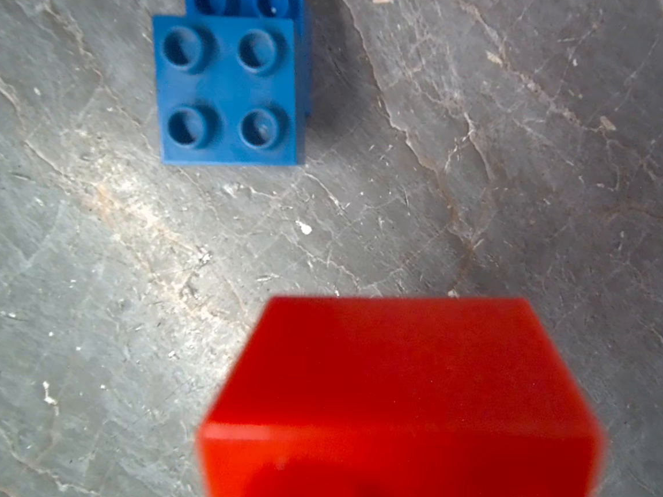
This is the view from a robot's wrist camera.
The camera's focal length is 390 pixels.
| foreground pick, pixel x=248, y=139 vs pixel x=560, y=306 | pixel x=248, y=139 |
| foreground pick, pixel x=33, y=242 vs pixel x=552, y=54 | pixel x=552, y=54 |
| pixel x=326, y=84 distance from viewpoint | 13 centimetres |
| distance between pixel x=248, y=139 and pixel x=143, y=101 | 6 centimetres |
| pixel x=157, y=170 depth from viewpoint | 14 centimetres |
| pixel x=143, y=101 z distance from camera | 13 centimetres |
